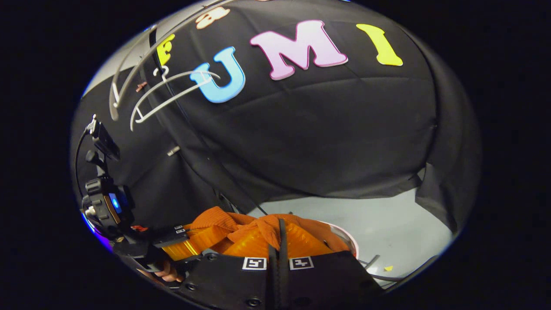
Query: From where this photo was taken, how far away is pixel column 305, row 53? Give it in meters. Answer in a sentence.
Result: From the viewpoint of this photo, pixel column 305, row 53 is 0.406 m away.
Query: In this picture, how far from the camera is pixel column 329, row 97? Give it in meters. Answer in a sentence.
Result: The camera sees pixel column 329, row 97 at a depth of 0.509 m.
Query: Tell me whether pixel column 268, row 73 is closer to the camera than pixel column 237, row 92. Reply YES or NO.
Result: YES
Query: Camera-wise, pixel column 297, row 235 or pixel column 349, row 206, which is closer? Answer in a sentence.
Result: Of pixel column 297, row 235 and pixel column 349, row 206, the lower depth value goes to pixel column 297, row 235.
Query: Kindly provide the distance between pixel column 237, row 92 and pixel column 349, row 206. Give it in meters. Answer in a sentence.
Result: Between pixel column 237, row 92 and pixel column 349, row 206, the distance is 1.092 m.
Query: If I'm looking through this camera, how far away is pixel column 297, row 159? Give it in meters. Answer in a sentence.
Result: The camera's distance to pixel column 297, row 159 comes out to 0.756 m.
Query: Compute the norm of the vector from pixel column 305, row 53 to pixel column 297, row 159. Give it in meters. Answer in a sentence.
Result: The actual distance between pixel column 305, row 53 and pixel column 297, row 159 is close to 0.600 m.
